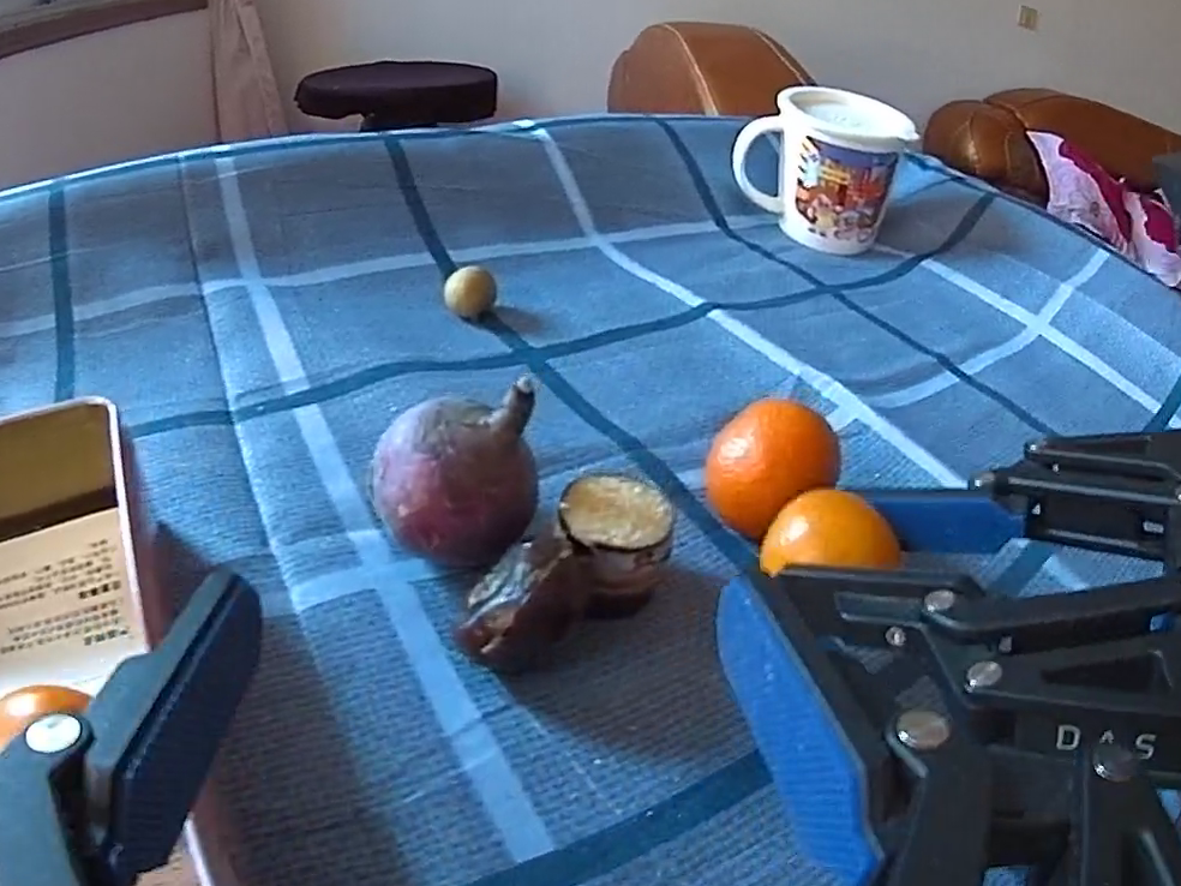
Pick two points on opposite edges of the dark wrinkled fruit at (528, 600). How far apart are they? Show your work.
Actual size ≈ 3.8 cm
Endpoints: (472, 658), (577, 552)
Size in the image = √((577 - 472)² + (658 - 552)²) = 149 px
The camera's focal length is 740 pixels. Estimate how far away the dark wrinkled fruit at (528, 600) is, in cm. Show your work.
Distance = focal length × actual size / size in the image = 740 × 3.8 / 149 = 18.9 cm
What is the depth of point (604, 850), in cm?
14.2
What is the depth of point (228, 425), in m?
0.278
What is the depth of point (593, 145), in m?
0.478
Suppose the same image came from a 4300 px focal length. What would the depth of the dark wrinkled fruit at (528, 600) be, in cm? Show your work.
Distance = focal length × actual size / size in the image = 4300 × 3.8 / 149 = 109.7 cm
